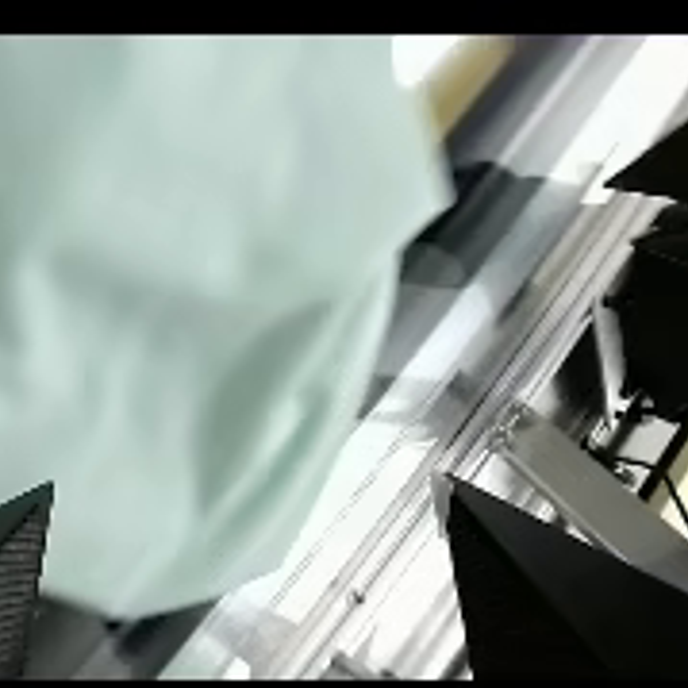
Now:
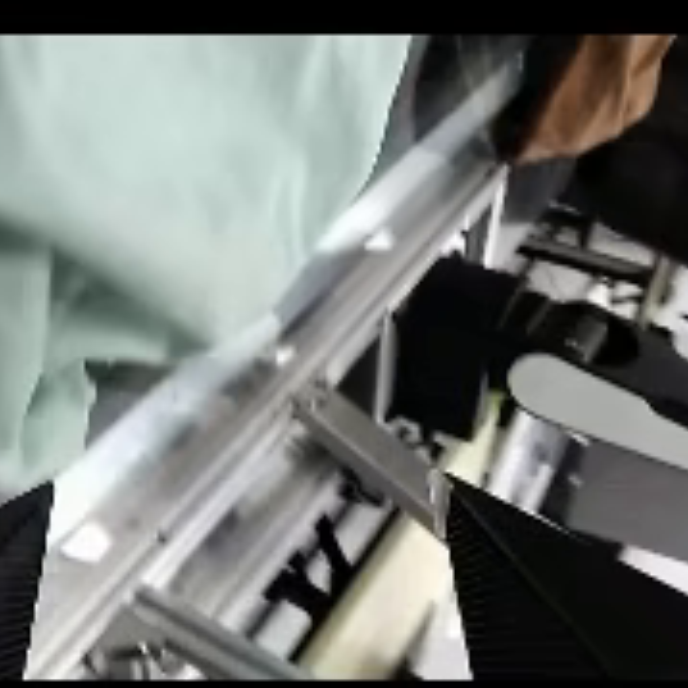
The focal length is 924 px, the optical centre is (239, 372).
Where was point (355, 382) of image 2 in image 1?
[571, 373]
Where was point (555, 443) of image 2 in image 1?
out of view
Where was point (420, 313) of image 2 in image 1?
[641, 287]
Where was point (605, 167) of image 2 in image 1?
out of view
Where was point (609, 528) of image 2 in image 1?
out of view
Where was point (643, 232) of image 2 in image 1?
out of view
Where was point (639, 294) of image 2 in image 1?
out of view
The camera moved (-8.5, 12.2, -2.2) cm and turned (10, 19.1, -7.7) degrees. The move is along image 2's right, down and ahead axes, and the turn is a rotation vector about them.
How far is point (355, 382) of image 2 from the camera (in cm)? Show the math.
Match in image 1: (571, 373)
Lens distortion: small
Corrected for the turn = (571, 373) rotated by (-10, -19.1, 7.7) degrees = (239, 555)
Shift in y = 555 - 382 = 173 px
Pixels from centre = 555 - 372 = 183 px
Depth = (focal length * move down - pixels from centre * move ahead) / shift = (924 * 12.2 - 183 * (-2.2)) / 173 = (11272.8 - (-402.6)) / 173 = 11675.4 / 173 = 67.5 cm
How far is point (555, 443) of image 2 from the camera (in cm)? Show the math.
Match in image 1: out of view, so can't triangulate
Estimated depth ≈ 202.5 cm
